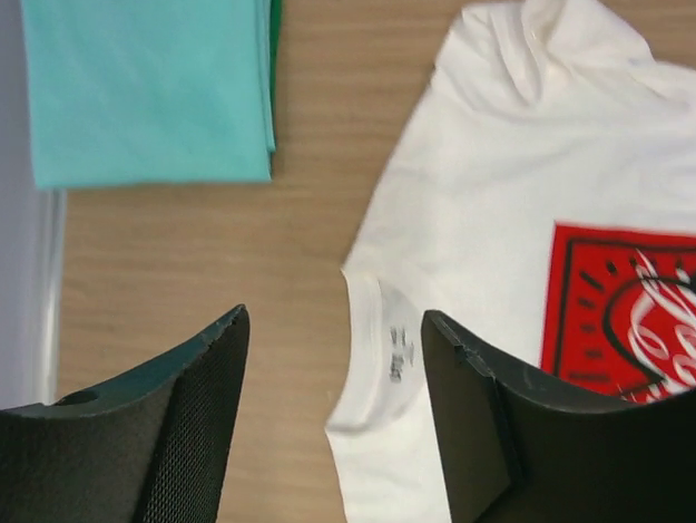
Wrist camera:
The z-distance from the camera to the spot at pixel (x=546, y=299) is 36.6 cm.
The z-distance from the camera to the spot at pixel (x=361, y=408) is 38.8 cm.
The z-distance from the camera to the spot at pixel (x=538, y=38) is 37.5 cm.
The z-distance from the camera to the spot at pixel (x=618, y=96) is 36.3 cm.
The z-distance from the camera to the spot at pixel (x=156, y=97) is 39.4 cm.
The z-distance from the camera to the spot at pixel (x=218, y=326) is 12.9 cm.
